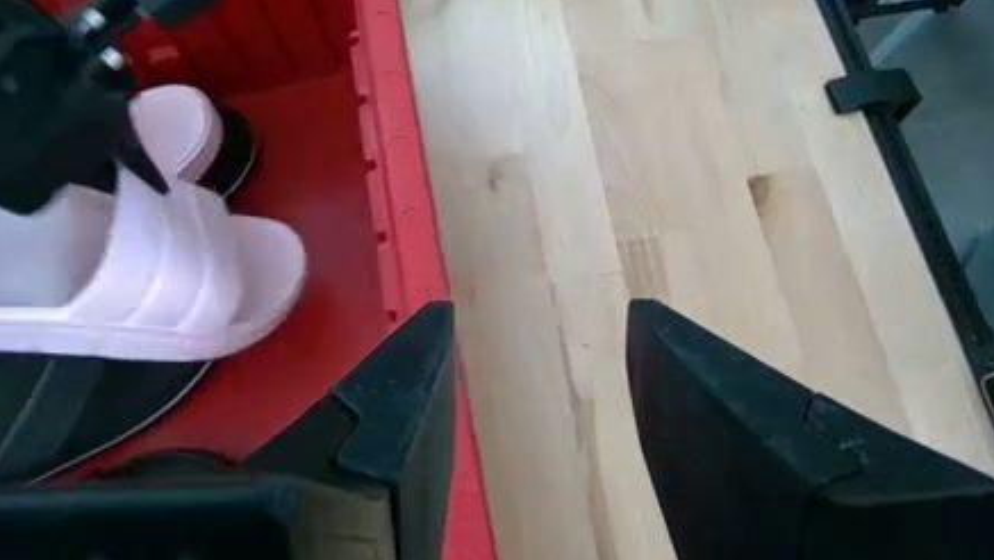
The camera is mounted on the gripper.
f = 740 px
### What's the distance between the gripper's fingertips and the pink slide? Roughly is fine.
Approximately 276 mm.

